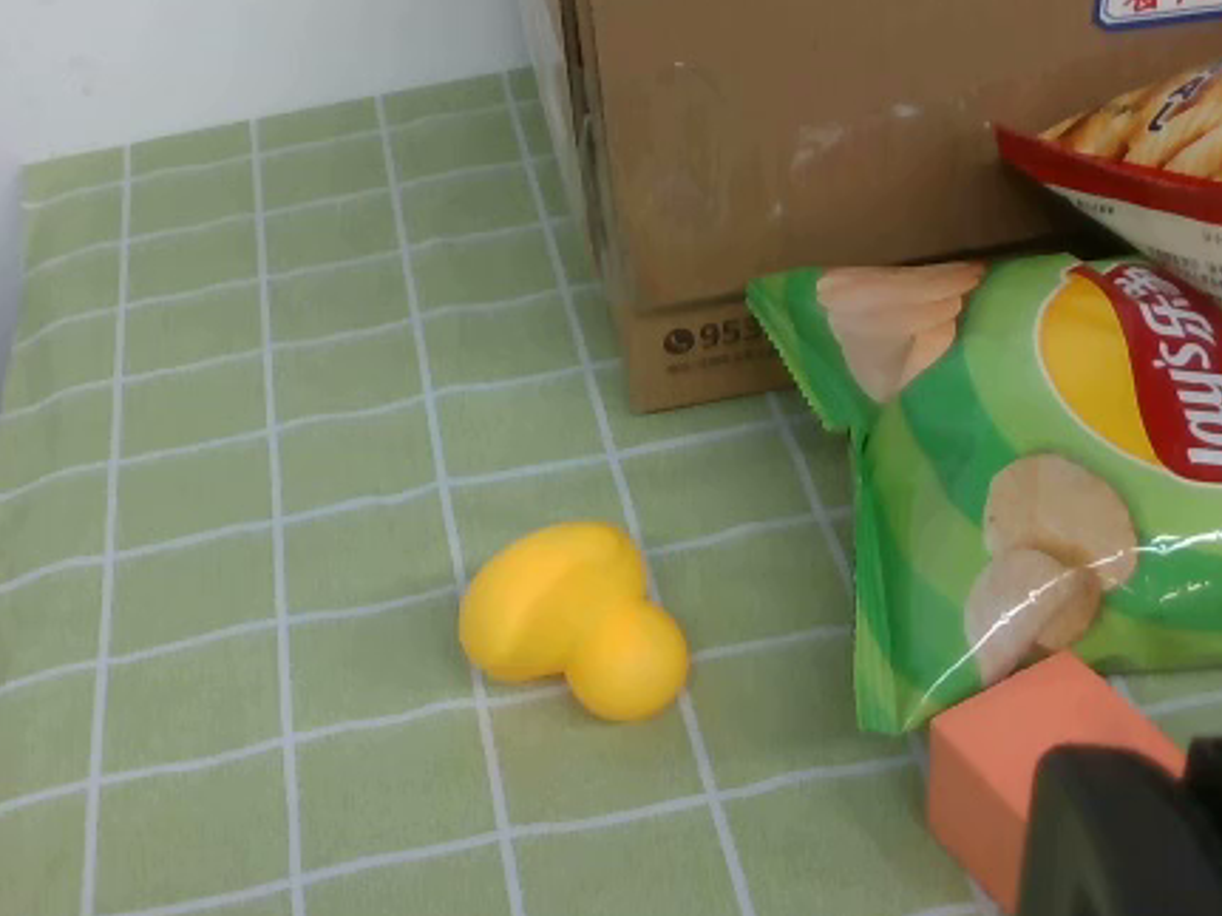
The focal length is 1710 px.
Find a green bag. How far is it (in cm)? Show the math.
Pixel: (1101, 472)
Edges: (1057, 256), (1125, 668)
Span in the image = √((1125 - 1057)² + (668 - 256)²) = 418 px
Real span ≈ 9.5 cm
Distance = focal length × real span / span in the image = 1710 × 9.5 / 418 = 38.9 cm
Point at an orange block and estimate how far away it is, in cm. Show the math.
Pixel: (988, 741)
Edges: (943, 841), (1116, 694)
Span in the image = √((1116 - 943)² + (841 - 694)²) = 227 px
Real span ≈ 4.8 cm
Distance = focal length × real span / span in the image = 1710 × 4.8 / 227 = 36.2 cm
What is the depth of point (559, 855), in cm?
38.3
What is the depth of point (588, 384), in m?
0.506
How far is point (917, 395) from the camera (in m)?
0.389
